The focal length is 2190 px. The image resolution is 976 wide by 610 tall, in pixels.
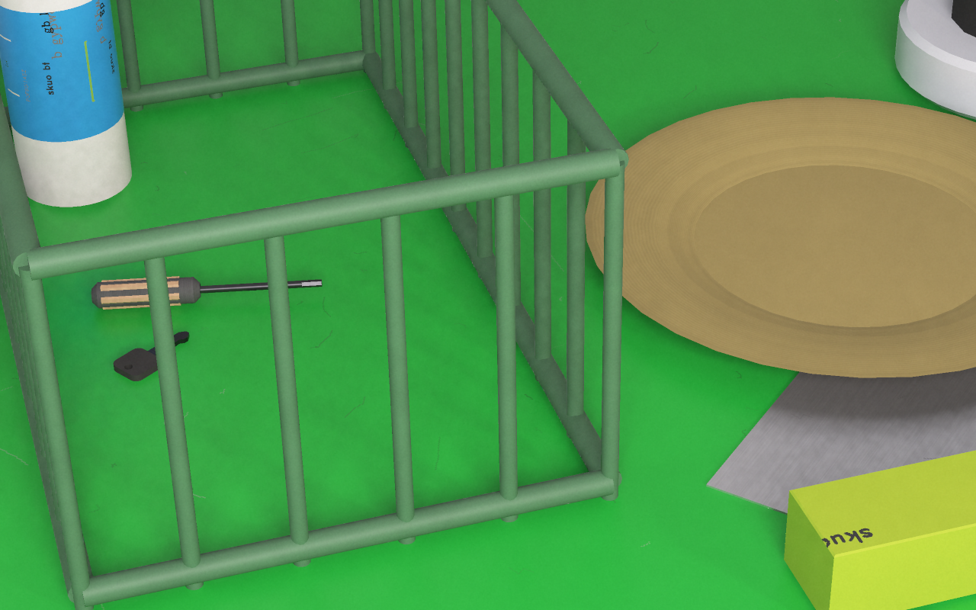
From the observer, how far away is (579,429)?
97.8 cm

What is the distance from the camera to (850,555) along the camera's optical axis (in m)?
0.866

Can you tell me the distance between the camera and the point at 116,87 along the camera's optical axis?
1154 millimetres

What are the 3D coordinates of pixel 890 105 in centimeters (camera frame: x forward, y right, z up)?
(121.1, 22.3, 11.0)

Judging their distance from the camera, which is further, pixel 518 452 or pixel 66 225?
pixel 66 225

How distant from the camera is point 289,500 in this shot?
0.905 metres

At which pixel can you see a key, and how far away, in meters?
(142,361), 1.044 meters

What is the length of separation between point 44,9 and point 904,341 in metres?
0.457

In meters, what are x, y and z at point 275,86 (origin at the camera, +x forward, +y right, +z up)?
(1.274, -0.124, 0.127)

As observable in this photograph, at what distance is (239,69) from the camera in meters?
1.264

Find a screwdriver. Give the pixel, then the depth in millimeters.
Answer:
(178, 287), 1080 millimeters

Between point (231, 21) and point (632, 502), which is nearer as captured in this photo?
point (632, 502)

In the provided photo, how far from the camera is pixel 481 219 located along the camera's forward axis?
108.3 centimetres

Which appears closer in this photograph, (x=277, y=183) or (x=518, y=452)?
(x=518, y=452)

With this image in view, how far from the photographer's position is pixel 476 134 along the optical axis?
1057 mm

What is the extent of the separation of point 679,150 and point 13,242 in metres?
0.463

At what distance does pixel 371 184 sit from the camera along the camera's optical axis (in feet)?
3.875

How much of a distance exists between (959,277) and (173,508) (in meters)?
0.408

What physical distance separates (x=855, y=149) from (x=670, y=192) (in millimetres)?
113
